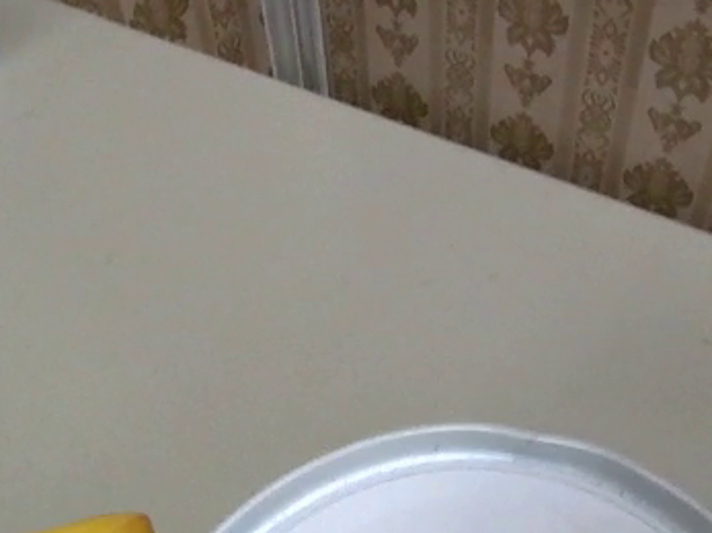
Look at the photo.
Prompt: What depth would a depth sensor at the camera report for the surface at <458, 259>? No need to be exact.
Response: 8 inches

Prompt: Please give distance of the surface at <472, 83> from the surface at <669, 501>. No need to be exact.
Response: 28 inches

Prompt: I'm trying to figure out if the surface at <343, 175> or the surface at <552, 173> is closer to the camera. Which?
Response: the surface at <343, 175>

